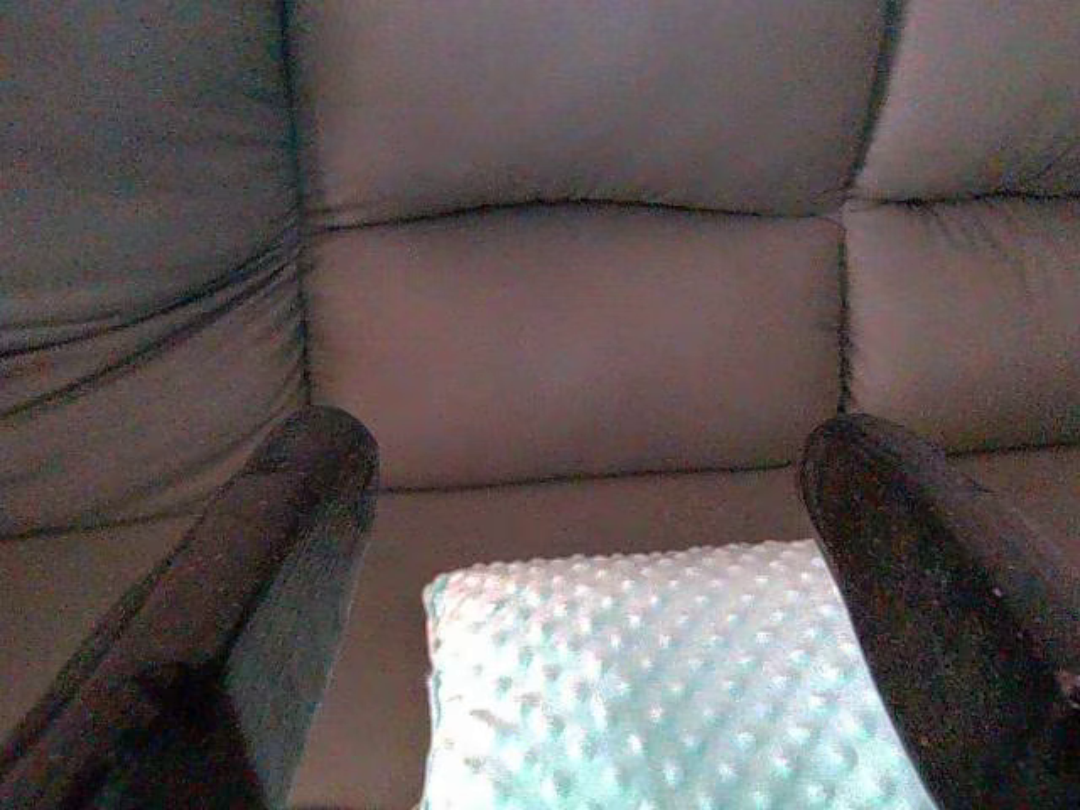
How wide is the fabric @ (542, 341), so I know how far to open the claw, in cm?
24.4 cm
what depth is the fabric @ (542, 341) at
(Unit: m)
0.612 m
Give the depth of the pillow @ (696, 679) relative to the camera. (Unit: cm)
35.3 cm
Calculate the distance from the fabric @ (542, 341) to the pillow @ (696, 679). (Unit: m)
0.335 m
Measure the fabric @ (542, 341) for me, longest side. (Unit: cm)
50.9 cm
